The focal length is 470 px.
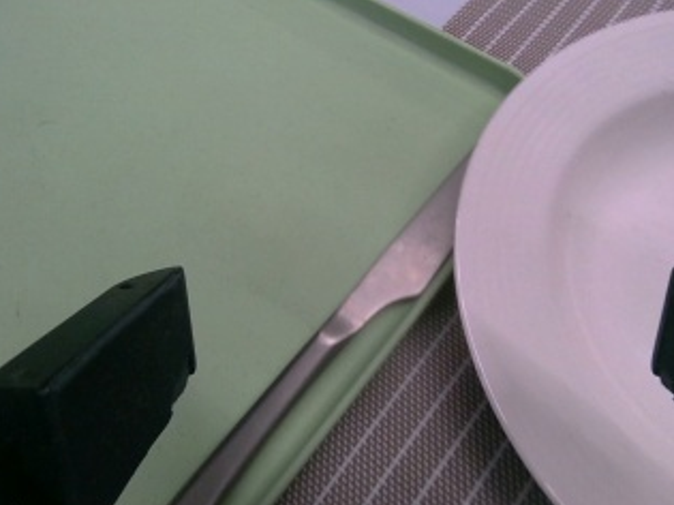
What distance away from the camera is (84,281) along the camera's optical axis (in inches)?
7.59

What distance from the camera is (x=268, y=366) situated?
0.170 meters

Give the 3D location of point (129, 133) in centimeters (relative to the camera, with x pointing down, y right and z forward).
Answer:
(-5.4, -9.4, 22.1)

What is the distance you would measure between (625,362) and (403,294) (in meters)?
0.079

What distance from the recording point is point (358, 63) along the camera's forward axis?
8.68 inches

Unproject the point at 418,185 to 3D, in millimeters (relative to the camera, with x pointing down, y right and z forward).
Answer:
(-28, 34, 192)

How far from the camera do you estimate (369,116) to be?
8.19 inches

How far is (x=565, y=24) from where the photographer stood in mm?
218

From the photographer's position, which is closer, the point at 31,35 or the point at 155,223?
the point at 155,223

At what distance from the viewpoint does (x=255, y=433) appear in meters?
0.160

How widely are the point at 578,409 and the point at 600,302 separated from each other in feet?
0.151

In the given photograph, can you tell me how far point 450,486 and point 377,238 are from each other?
3.63 inches

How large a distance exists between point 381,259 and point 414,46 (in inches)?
4.33

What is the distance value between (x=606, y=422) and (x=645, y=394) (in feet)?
0.096

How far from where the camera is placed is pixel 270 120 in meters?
0.214

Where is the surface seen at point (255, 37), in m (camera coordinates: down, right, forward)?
(-0.107, -0.040, 0.235)

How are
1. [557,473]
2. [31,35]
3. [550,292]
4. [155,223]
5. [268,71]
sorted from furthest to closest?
[31,35] → [268,71] → [155,223] → [550,292] → [557,473]

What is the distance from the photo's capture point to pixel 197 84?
0.227 meters

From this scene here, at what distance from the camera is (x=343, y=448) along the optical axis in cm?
15.7

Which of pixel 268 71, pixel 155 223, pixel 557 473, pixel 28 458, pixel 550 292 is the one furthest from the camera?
pixel 268 71

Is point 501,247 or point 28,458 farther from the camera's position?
point 501,247

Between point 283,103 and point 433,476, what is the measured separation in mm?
167

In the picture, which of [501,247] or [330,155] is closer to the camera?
[501,247]
